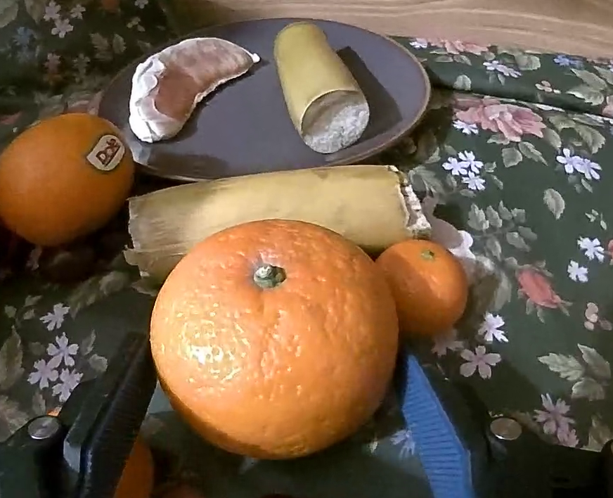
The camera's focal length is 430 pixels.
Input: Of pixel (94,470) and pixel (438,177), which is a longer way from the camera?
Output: Pixel (438,177)
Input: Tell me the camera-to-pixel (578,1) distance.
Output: Approx. 10.2 inches
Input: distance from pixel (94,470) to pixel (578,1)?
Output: Approx. 15.9 inches
